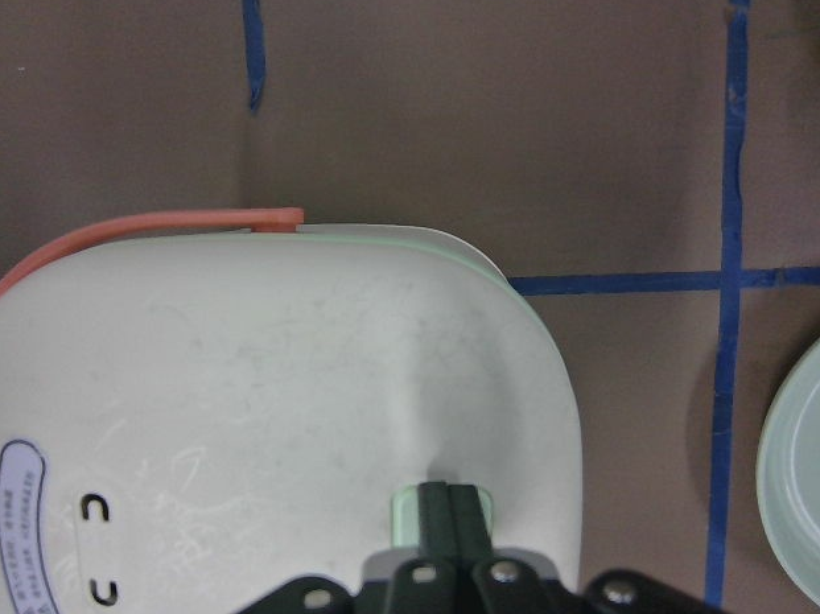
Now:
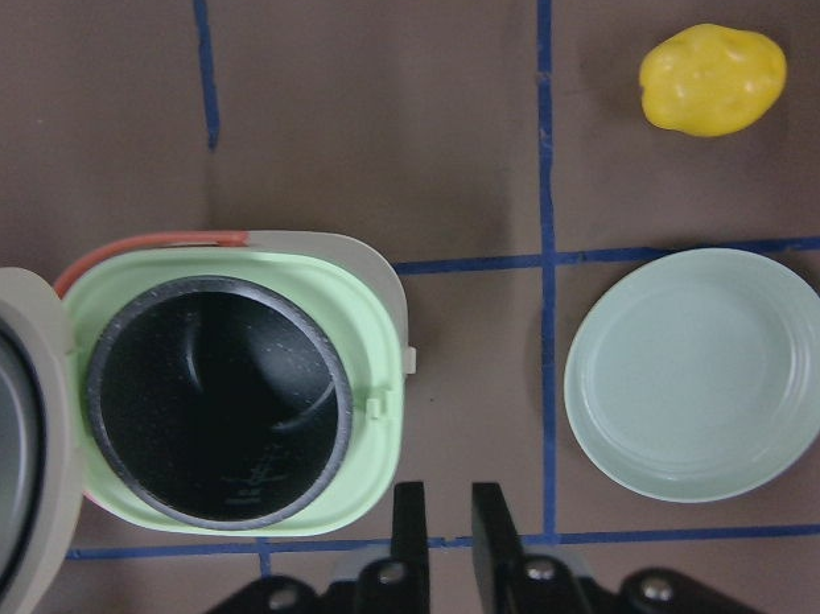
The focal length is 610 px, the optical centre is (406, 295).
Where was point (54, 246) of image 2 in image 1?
[33, 244]
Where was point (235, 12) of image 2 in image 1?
out of view
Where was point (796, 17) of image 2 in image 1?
out of view
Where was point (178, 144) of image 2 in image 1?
[208, 105]
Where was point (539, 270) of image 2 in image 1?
[716, 293]
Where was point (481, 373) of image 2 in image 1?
[622, 439]
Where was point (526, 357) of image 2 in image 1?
[689, 419]
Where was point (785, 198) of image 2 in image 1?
out of view
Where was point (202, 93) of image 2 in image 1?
[244, 33]
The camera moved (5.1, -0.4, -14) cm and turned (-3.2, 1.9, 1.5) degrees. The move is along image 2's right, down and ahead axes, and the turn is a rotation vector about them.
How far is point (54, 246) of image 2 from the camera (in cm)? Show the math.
Match in image 1: (33, 244)
Lens distortion: small
With the camera's turn undone = (33, 244) rotated by (3.2, -1.9, -1.5) degrees = (1, 218)
Parallax in x = 1 - 54 = -53 px
Pixels from centre = 1 - 406 = -405 px
Depth = (focal length · move right - pixels from centre · move ahead) / parallax = (610 · 5.1 - (-405) · (-14)) / (-53) = (3111 - 5670) / (-53) = -2559 / (-53) = 48.3 cm
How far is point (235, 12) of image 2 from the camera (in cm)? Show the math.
Match in image 1: out of view, so can't triangulate
Estimated depth ≈ 43.5 cm
